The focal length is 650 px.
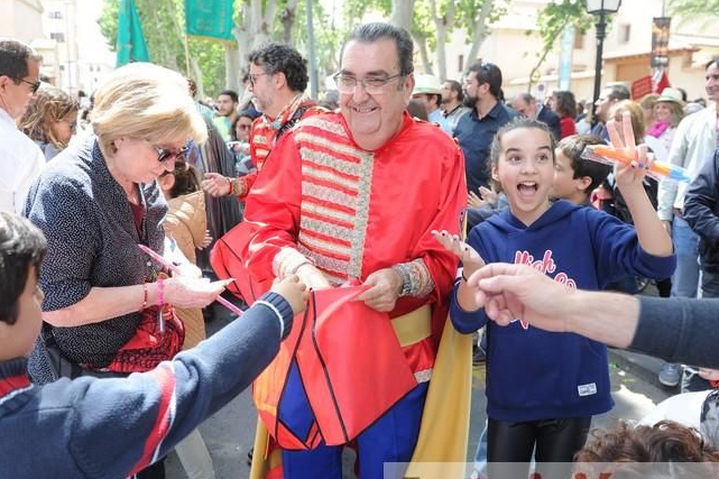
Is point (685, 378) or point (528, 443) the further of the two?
point (685, 378)

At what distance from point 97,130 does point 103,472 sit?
4.08 ft

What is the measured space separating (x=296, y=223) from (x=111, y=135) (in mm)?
766

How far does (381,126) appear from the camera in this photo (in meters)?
2.41

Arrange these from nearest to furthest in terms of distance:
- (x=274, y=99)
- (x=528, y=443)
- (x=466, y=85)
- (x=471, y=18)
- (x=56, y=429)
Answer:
(x=56, y=429) → (x=528, y=443) → (x=274, y=99) → (x=466, y=85) → (x=471, y=18)

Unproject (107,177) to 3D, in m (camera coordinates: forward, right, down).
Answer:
(2.14, -0.83, -0.20)

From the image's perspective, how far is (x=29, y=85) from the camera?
355 centimetres

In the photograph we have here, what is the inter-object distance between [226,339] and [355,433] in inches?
32.8

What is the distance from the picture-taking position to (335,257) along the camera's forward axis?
7.96 ft

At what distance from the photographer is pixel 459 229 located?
2.44 m

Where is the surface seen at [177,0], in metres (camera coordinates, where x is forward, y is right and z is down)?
(26.11, -7.31, -9.61)

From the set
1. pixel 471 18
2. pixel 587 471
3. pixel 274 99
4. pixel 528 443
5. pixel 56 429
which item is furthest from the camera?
pixel 471 18

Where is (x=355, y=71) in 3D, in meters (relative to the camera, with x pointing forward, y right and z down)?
(2.33, -0.02, -0.60)

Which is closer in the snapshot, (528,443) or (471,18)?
(528,443)

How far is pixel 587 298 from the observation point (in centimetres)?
147

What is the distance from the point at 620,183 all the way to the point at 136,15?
25.6 feet

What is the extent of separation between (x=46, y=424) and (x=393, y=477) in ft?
4.63

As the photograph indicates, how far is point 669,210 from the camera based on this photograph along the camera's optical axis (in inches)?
203

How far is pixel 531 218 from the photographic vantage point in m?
2.54

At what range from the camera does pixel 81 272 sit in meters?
2.05

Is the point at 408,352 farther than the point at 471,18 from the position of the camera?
No

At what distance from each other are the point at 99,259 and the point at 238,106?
26.6 ft

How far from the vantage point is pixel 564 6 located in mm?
24519
